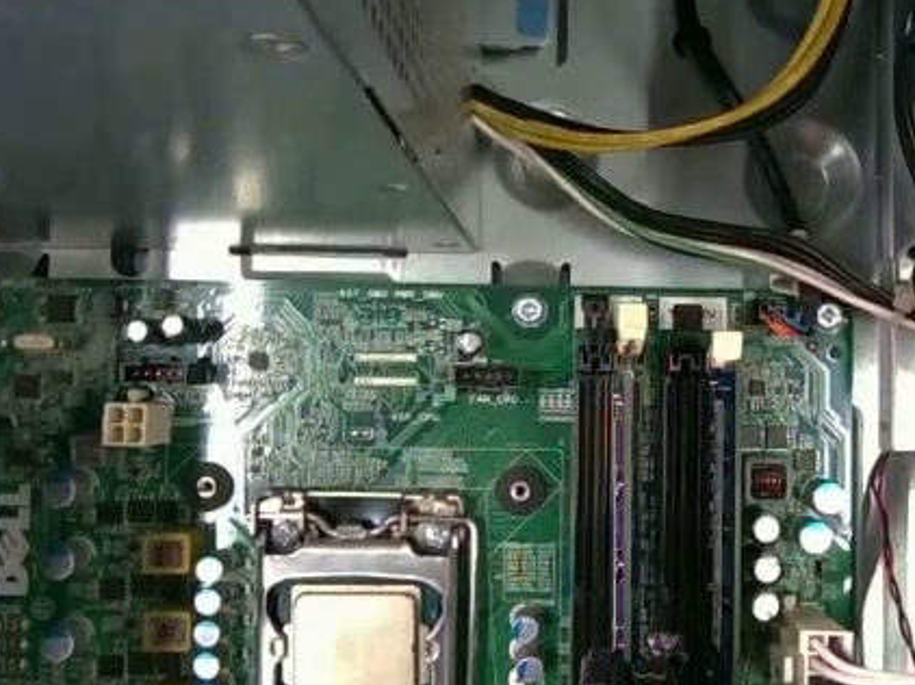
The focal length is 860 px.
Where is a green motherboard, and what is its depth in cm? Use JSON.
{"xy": [239, 545], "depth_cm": 20.3}
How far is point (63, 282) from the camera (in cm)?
20.6
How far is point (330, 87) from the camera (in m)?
0.092
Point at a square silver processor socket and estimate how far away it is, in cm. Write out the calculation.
Position in the image: (354, 670)
Opposite edges: (287, 654), (421, 654)
Size in the image = 421 - 287 = 134 px
True size ~ 3.1 cm
Depth = focal length * true size / size in the image = 860 * 3.1 / 134 = 19.9 cm
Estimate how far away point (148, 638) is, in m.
0.196
